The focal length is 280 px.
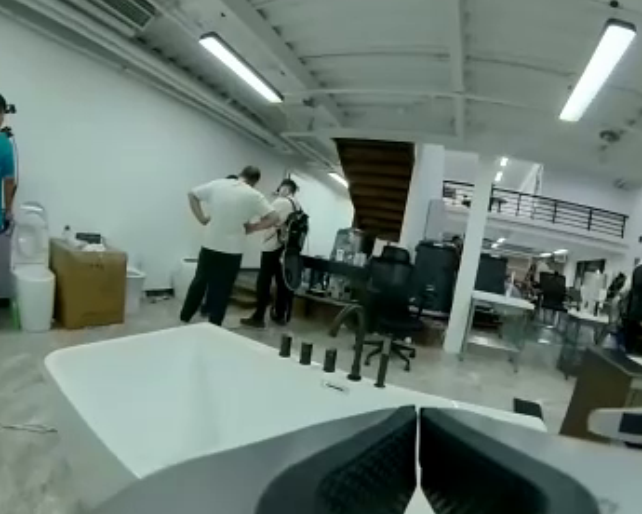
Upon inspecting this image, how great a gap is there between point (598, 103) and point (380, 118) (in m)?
2.669

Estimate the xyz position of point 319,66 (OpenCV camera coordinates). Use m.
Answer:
(-0.131, -2.101, 2.885)

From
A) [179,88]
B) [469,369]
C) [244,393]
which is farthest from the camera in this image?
[179,88]

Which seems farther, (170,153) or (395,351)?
(170,153)

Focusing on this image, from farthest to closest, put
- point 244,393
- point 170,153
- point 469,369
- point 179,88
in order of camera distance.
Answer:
point 170,153
point 179,88
point 469,369
point 244,393

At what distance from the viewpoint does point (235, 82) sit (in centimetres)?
362.6

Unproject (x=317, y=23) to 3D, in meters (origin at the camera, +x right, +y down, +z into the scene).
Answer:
(-0.167, -2.062, 2.183)

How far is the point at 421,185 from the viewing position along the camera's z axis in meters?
4.001

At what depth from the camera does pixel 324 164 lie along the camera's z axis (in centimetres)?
556.4

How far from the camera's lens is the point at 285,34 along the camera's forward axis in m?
2.439

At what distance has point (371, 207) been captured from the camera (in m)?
5.430

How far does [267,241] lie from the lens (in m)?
3.270

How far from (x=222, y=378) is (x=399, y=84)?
10.421ft

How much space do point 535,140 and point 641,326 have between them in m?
2.794

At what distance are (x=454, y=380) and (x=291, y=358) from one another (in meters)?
1.888

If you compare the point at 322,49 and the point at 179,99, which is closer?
the point at 322,49

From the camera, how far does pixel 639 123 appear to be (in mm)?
1454

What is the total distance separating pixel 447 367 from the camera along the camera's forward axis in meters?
2.565

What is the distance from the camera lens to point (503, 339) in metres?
2.808

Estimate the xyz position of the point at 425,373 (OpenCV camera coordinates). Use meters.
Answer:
(0.939, 1.120, 2.408)

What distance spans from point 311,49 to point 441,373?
3.523m

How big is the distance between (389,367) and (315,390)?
5.650 ft

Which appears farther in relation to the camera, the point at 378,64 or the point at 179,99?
the point at 179,99
